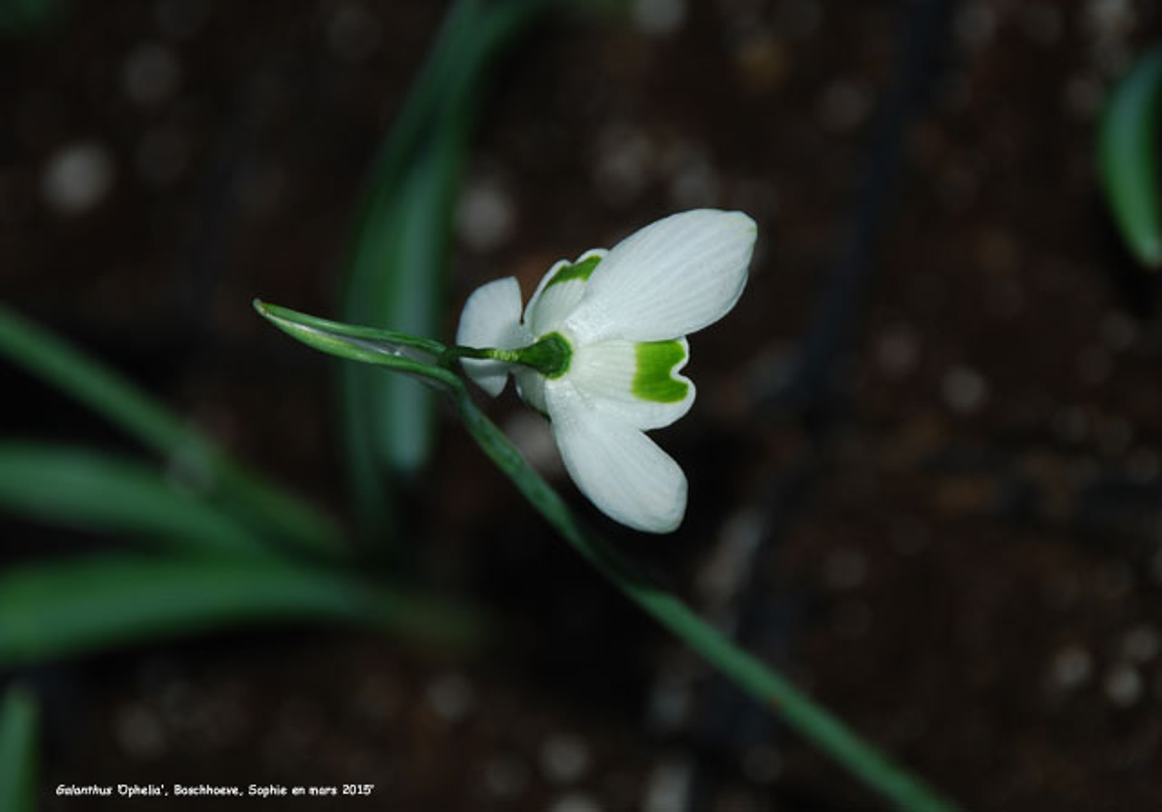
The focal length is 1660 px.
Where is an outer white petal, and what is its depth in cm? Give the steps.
Position in the image: (667, 278)
Endpoints: (571, 331), (756, 229)
Size in the image = sqrt((756 - 571)^2 + (331 - 229)^2) = 211 px
Actual size: about 2.0 cm
Depth = focal length * actual size / size in the image = 1660 * 2.0 / 211 = 15.7 cm
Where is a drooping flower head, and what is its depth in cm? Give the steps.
Position in the image: (616, 351)
Endpoints: (569, 471), (670, 217)
Size in the image = sqrt((670 - 569)^2 + (471 - 217)^2) = 273 px
Actual size: about 2.6 cm
Depth = focal length * actual size / size in the image = 1660 * 2.6 / 273 = 15.8 cm
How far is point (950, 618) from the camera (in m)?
0.232
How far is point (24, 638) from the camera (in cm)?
21.8
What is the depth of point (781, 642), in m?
0.242
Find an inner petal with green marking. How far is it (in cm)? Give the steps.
Position in the image: (560, 293)
Endpoints: (531, 329), (598, 249)
Size in the image = sqrt((598 - 531)^2 + (329 - 249)^2) = 104 px
Actual size: about 1.0 cm
Depth = focal length * actual size / size in the image = 1660 * 1.0 / 104 = 16.0 cm
